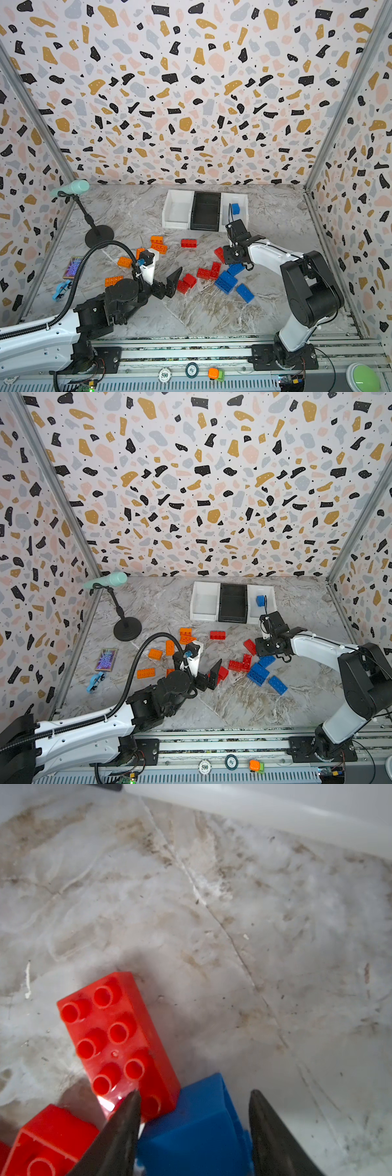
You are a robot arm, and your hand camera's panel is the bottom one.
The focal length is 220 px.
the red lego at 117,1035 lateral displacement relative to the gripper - left: 3 centimeters
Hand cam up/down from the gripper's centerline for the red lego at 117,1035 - up
